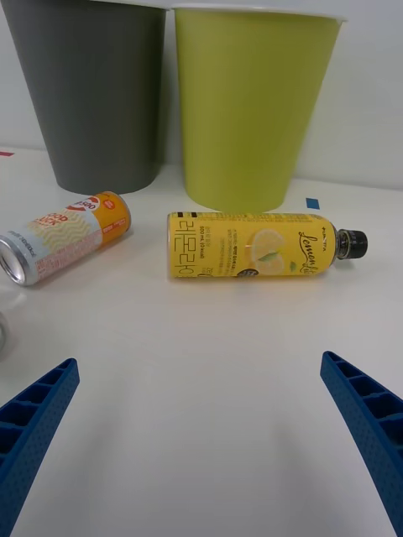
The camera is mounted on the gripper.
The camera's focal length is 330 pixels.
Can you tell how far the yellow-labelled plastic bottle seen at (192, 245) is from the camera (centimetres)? 29.8 centimetres
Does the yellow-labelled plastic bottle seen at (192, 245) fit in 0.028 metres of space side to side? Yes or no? no
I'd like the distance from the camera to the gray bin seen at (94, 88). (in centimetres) 39.2 centimetres
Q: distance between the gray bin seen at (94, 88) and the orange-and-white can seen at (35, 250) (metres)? 0.226 metres
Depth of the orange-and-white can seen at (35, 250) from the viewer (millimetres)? 290 millimetres
